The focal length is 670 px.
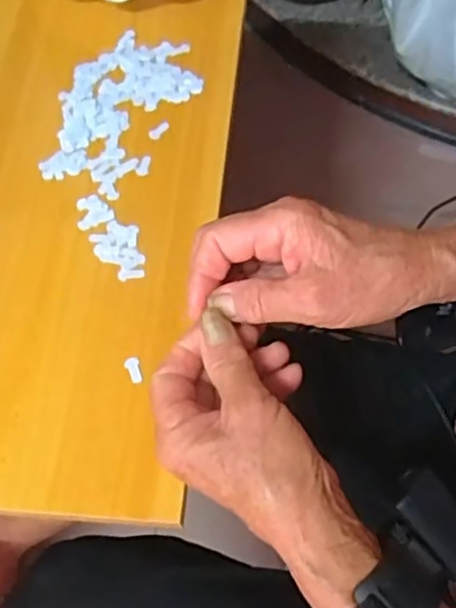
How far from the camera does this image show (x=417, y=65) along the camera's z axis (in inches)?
41.54

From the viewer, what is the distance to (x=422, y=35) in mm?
1028

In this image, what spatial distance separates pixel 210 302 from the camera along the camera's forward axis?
1.176ft

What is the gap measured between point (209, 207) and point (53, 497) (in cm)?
21.2

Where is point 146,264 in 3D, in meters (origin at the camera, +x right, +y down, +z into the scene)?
(-0.051, -0.022, 0.439)

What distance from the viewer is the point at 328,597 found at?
0.29m

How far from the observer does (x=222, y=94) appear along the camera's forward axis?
20.03 inches

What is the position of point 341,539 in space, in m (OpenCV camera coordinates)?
(0.054, 0.112, 0.300)

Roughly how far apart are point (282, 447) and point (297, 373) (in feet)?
0.20

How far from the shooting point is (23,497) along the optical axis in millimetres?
365

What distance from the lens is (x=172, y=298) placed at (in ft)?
1.40

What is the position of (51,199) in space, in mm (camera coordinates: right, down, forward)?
(-117, -66, 471)

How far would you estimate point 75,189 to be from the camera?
1.560ft

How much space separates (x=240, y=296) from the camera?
13.86 inches

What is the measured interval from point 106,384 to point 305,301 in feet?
0.46

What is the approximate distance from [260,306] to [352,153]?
4.668ft
